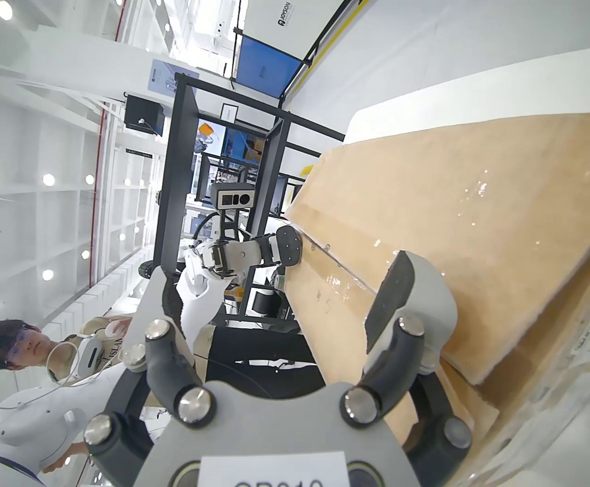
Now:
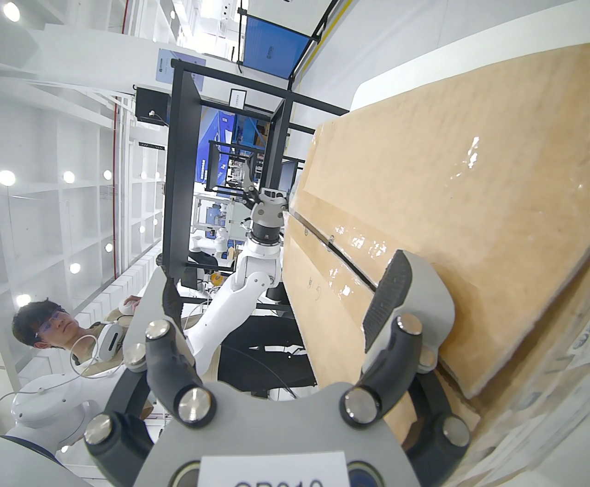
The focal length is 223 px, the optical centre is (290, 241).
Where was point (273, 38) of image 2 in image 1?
[266, 58]
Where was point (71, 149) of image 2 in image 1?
[53, 152]
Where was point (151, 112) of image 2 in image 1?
[141, 120]
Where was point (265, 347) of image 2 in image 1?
[250, 361]
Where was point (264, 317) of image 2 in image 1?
[248, 330]
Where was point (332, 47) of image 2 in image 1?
[323, 71]
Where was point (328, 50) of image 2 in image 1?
[319, 74]
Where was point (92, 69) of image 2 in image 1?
[83, 74]
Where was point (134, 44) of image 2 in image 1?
[128, 52]
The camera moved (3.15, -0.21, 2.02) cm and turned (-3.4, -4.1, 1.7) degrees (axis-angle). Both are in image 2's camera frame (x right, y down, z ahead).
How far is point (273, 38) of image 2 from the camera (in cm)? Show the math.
Same point in image 1: (266, 58)
Lens distortion: too large to triangulate
Depth by eye ≈ 303.0 cm
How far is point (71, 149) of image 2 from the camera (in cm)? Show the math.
Same point in image 1: (53, 152)
Lens distortion: too large to triangulate
Depth by eye ≈ 375.4 cm
